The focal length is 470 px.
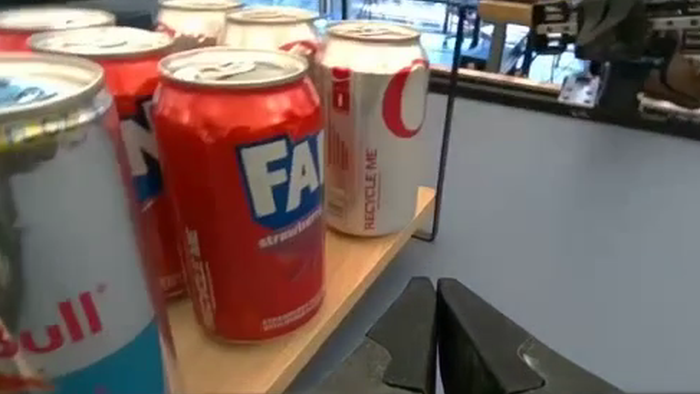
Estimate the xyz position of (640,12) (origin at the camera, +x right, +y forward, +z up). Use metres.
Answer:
(0.286, 0.440, 0.182)

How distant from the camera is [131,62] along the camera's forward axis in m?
0.198

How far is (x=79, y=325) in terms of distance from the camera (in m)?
0.123

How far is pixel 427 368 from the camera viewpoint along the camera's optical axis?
64mm

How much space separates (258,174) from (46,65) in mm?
74

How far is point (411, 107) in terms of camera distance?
10.35 inches

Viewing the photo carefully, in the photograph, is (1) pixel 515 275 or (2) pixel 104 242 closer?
(2) pixel 104 242

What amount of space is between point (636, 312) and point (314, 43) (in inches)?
11.23

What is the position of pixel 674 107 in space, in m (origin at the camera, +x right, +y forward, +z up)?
(0.449, 0.608, 0.125)

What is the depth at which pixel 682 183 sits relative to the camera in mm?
491

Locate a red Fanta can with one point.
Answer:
[252,193]

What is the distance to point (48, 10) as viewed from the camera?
264 mm

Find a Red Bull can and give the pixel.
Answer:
(28,288)

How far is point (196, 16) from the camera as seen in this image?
0.972 feet

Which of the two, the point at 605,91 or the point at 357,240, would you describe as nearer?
the point at 357,240

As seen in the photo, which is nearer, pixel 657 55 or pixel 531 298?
pixel 531 298

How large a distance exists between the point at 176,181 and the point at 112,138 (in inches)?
2.84

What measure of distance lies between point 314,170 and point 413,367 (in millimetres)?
140

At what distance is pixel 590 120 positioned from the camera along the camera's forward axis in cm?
66.5
